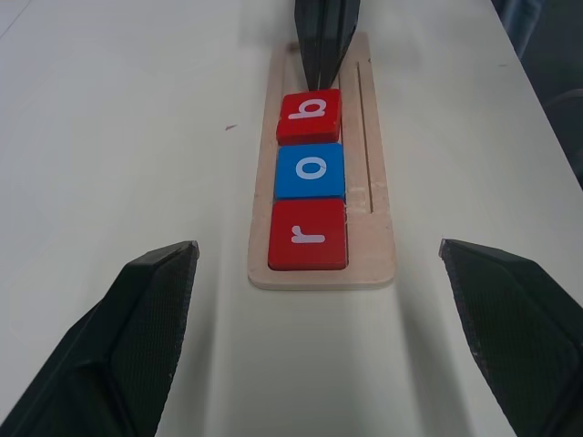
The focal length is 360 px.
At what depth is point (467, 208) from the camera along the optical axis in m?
0.147

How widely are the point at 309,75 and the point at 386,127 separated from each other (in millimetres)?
49

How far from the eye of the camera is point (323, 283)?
133 millimetres

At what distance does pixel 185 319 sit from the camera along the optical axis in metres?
0.096

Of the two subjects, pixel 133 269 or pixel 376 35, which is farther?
pixel 376 35

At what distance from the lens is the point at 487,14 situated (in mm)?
218

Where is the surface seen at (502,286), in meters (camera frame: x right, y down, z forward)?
(0.045, 0.014, 0.075)

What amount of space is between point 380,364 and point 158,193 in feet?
0.417

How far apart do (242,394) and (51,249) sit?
0.117 meters

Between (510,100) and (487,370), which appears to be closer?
(487,370)

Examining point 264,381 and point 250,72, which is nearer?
point 264,381

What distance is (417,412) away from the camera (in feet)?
0.366

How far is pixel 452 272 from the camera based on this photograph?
0.098 meters

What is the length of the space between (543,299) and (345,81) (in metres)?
0.156

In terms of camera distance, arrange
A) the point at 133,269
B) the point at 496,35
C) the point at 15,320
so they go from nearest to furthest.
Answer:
the point at 133,269, the point at 15,320, the point at 496,35

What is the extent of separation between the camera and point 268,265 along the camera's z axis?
5.46 inches

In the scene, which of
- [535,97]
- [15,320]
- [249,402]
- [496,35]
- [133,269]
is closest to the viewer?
[133,269]

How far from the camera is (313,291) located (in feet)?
0.449

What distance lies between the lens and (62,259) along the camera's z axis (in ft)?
0.539

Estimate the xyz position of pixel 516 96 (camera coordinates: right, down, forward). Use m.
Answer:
(0.113, -0.063, 0.179)

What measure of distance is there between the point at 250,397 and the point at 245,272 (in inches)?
1.83

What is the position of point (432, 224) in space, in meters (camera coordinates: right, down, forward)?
(0.057, 0.002, 0.145)

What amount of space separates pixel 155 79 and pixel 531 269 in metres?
0.230
